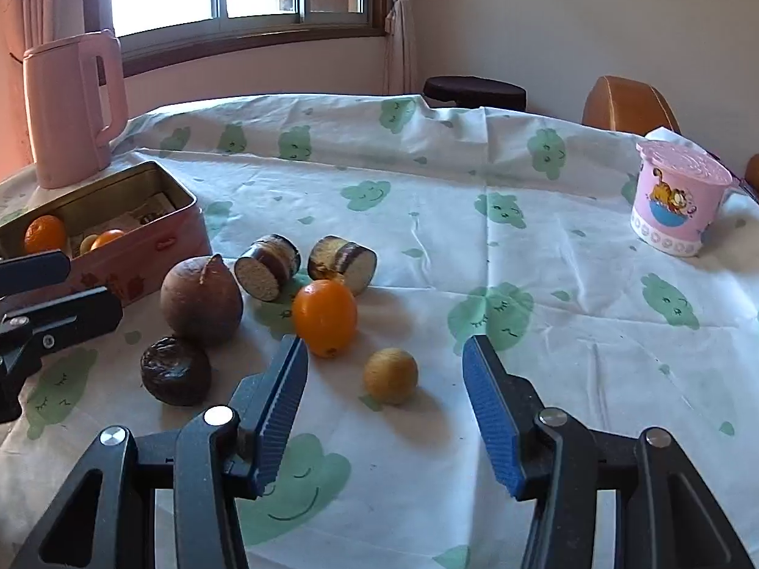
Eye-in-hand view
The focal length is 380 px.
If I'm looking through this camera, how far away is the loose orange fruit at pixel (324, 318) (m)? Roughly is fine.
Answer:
About 0.18m from the camera.
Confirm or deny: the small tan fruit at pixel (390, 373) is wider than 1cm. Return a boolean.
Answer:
True
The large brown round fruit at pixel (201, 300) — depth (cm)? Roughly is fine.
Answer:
The large brown round fruit at pixel (201, 300) sits about 17cm away.
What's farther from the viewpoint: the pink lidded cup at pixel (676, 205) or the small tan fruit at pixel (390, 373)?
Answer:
The pink lidded cup is further away.
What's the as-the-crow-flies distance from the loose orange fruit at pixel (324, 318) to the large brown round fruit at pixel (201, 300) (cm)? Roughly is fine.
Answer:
roughly 6cm
